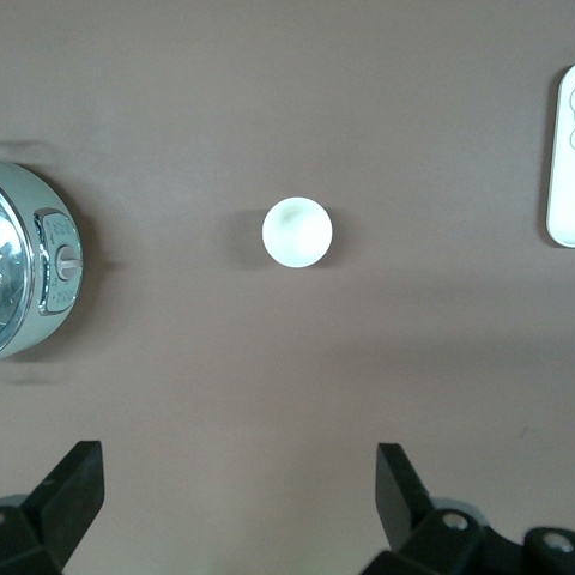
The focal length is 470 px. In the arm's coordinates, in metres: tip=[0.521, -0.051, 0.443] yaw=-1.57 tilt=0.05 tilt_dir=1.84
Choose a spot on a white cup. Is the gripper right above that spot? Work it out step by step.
White cup: pixel (297, 227)
Spot straight below the gripper: (276, 305)
Offset right in the picture ≈ 0.028 m
Offset up in the picture ≈ 0.098 m
Picture right, in the arm's axes = (cos(yaw), sin(yaw)) = (cos(-1.57), sin(-1.57)) = (0.001, -1.000)
Picture up, in the arm's axes = (-sin(yaw), cos(yaw)) = (1.000, 0.001)
Move = offset right × picture right + offset up × picture up = 0.028 × (0.001, -1.000) + 0.098 × (1.000, 0.001) = (0.098, -0.028) m
Goal = tip + move = (0.521, -0.051) + (0.098, -0.028) = (0.619, -0.079) m
Length of the move = √(0.098² + (-0.028)²) = 0.102 m
Lined up (within 0.02 m)? 0.102 ≥ 0.02, so no
